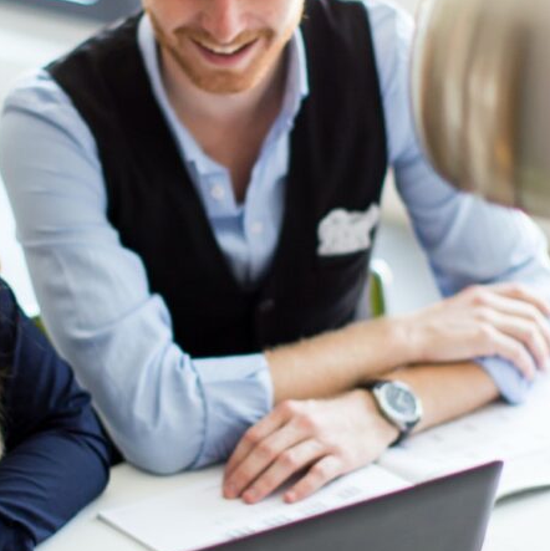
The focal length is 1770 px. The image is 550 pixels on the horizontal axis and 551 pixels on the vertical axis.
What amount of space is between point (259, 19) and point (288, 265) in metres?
0.35

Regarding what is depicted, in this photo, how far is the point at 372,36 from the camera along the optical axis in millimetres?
2315

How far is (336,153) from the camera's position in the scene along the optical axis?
2.27m

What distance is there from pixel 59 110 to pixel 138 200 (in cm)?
15

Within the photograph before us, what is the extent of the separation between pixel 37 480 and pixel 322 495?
0.30 metres

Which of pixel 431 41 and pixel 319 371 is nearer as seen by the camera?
pixel 431 41

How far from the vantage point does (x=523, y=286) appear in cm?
223

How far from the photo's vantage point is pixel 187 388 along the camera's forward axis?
195cm

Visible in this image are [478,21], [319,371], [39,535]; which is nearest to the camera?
[478,21]

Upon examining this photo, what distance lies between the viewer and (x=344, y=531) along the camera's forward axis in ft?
4.18

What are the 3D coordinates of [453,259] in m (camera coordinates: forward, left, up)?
(2.34, -0.23, 0.02)

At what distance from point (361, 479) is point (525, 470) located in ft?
0.57

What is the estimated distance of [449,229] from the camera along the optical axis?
232 cm

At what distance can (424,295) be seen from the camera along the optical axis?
3766 mm

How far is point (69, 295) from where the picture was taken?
2.04 meters

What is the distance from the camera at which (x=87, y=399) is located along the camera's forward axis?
195 cm

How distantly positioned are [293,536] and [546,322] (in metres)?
0.96

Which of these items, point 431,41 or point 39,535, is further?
point 39,535

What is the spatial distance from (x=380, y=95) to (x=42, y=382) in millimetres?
648

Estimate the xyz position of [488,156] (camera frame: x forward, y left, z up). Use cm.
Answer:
(98, -12, 7)

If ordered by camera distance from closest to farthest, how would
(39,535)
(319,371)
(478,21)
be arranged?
1. (478,21)
2. (39,535)
3. (319,371)

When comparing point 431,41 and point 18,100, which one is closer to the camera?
point 431,41

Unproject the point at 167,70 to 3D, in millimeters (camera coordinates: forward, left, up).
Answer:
(2206, 134, 256)
